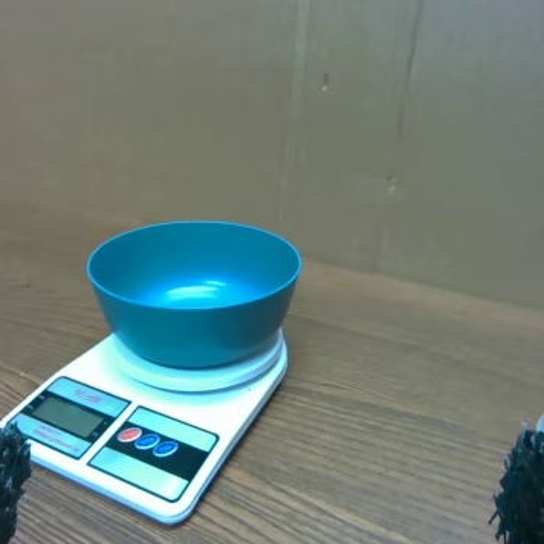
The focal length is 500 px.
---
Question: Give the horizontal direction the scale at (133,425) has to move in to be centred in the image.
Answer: right

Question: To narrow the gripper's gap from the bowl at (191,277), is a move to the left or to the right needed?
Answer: left

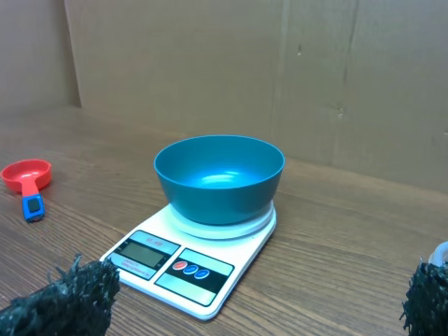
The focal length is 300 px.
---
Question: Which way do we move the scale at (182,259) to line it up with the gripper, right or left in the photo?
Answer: right

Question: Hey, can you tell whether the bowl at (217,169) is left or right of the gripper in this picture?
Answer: left

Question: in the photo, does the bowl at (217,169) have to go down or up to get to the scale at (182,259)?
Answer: down

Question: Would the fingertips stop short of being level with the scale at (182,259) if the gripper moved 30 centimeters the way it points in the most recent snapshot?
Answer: No

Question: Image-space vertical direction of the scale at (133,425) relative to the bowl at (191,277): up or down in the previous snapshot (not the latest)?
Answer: down

